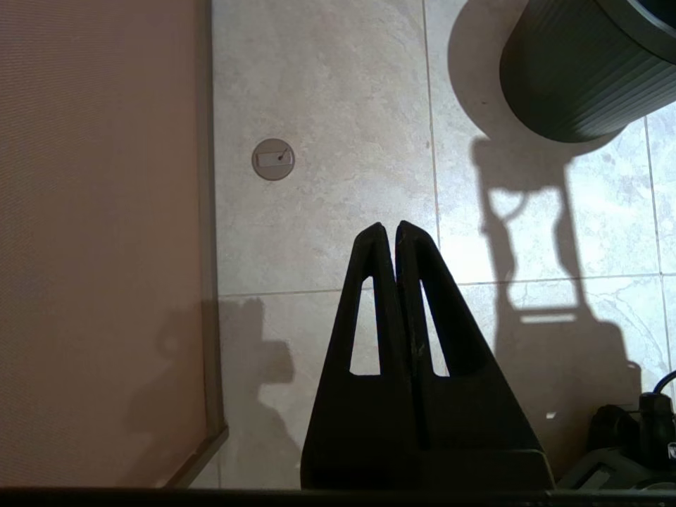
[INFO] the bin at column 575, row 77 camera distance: 19.1 inches.
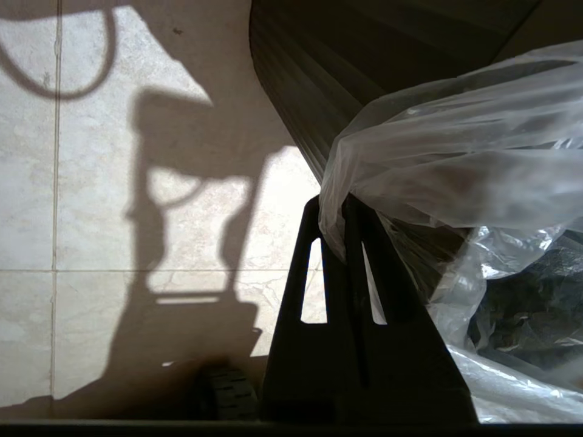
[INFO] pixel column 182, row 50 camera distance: 12.9 inches.
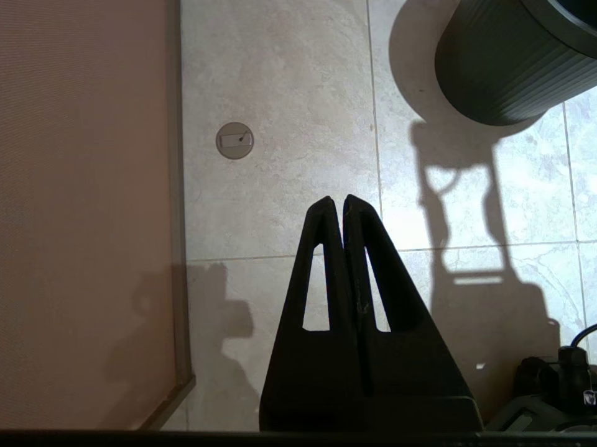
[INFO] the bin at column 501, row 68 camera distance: 19.4 inches.
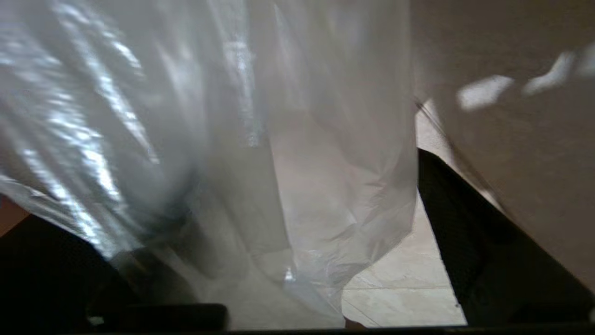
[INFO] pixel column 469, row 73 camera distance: 6.3 inches.
